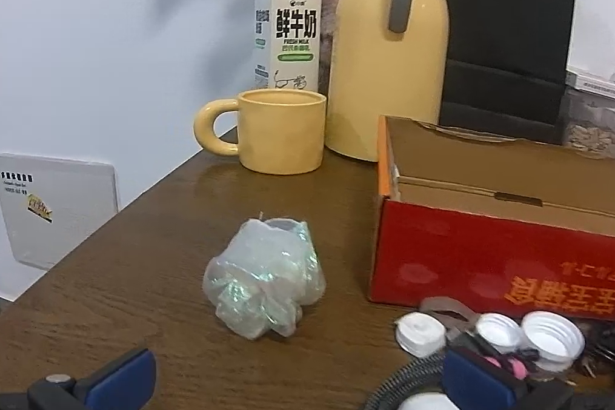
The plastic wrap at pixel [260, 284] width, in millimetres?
Roughly 67 millimetres.

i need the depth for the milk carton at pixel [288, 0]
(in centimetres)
It's roughly 53 centimetres from the lens.

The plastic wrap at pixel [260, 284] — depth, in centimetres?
The depth is 22 centimetres.

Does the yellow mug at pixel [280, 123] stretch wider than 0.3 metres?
no

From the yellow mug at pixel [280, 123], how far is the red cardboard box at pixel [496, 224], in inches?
They're about 11 inches apart.

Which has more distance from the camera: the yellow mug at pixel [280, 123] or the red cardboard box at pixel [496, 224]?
It would be the yellow mug.

